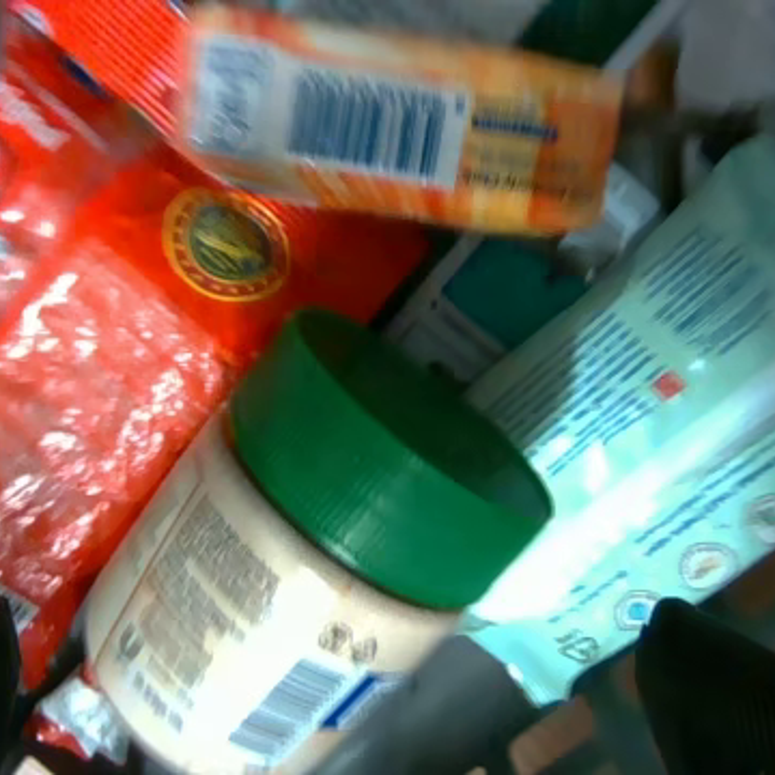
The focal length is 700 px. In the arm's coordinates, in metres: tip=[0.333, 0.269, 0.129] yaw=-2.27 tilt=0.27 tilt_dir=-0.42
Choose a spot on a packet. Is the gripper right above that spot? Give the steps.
Packet: pixel (343, 119)
Where the gripper would land: (327, 561)
Offset right in the picture ≈ 0.001 m
Offset up in the picture ≈ 0.072 m
Picture right, in the arm's axes = (cos(yaw), sin(yaw)) = (cos(-2.27), sin(-2.27)) = (-0.644, -0.765)
Picture up, in the arm's axes = (-sin(yaw), cos(yaw)) = (0.765, -0.644)
Move = offset right × picture right + offset up × picture up = 0.001 × (-0.644, -0.765) + 0.072 × (0.765, -0.644) = (0.054, -0.047) m
Goal = tip + move = (0.333, 0.269) + (0.054, -0.047) = (0.387, 0.222) m
Length of the move = √(0.054² + (-0.047)²) = 0.072 m
Lined up (within 0.02 m)? 0.072 ≥ 0.02, so no
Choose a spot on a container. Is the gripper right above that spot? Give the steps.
Container: pixel (347, 506)
Where the gripper would land: (327, 561)
Offset right in the picture ≈ 0.004 m
Offset up in the picture ≈ 0.010 m
Picture right, in the arm's axes = (cos(yaw), sin(yaw)) = (cos(-2.27), sin(-2.27)) = (-0.644, -0.765)
Picture up, in the arm's axes = (-sin(yaw), cos(yaw)) = (0.765, -0.644)
Move = offset right × picture right + offset up × picture up = 0.004 × (-0.644, -0.765) + 0.010 × (0.765, -0.644) = (0.005, -0.010) m
Goal = tip + move = (0.333, 0.269) + (0.005, -0.010) = (0.338, 0.259) m
Length of the move = √(0.005² + (-0.010)²) = 0.011 m
Lined up (within 0.02 m)? 0.011 < 0.02, so yes
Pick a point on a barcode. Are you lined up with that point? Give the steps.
Barcode: pixel (276, 728)
Where the gripper would land: (327, 561)
Offset right in the picture ≈ -0.009 m
Offset up in the picture ≈ -0.036 m
Picture right, in the arm's axes = (cos(yaw), sin(yaw)) = (cos(-2.27), sin(-2.27)) = (-0.644, -0.765)
Picture up, in the arm's axes = (-sin(yaw), cos(yaw)) = (0.765, -0.644)
Move = offset right × picture right + offset up × picture up = -0.009 × (-0.644, -0.765) + (-0.036) × (0.765, -0.644) = (-0.022, 0.030) m
Goal = tip + move = (0.333, 0.269) + (-0.022, 0.030) = (0.311, 0.299) m
Length of the move = √((-0.022)² + 0.030²) = 0.037 m
Lined up (within 0.02 m)? 0.037 ≥ 0.02, so no
